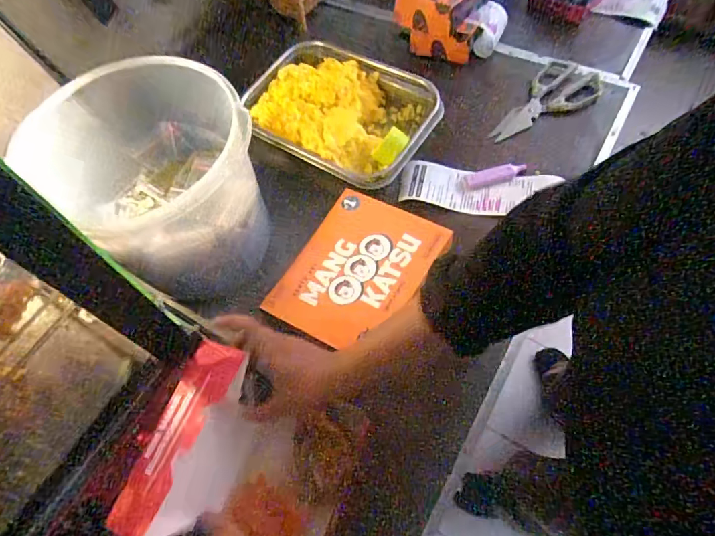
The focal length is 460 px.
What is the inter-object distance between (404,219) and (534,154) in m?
0.266

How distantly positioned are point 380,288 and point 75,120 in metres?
0.451

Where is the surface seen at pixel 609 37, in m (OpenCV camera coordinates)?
(0.438, -0.401, 0.792)

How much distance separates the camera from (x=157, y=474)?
399 mm

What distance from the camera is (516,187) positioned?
0.672m

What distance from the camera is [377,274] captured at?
0.582m

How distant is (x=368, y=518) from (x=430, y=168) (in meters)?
0.480

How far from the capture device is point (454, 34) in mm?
758

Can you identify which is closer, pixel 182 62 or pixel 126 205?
pixel 182 62

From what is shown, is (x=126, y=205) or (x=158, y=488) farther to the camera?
(x=126, y=205)

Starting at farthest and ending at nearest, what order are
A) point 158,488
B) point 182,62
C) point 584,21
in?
point 584,21
point 182,62
point 158,488

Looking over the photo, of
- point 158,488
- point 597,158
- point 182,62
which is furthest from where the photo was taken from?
point 597,158

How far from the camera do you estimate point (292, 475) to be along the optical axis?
469 millimetres

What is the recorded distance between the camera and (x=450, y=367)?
50.3 centimetres

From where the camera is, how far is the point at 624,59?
77.9 centimetres

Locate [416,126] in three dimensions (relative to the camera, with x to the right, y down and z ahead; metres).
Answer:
(0.093, -0.225, 0.727)

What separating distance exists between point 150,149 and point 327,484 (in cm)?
50.3

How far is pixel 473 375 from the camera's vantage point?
50.3cm

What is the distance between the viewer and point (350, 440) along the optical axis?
0.495 m

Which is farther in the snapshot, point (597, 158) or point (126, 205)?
point (597, 158)

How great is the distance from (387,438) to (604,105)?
62.2 cm

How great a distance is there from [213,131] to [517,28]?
556mm

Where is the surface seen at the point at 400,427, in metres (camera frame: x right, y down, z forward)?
(0.047, 0.178, 0.507)
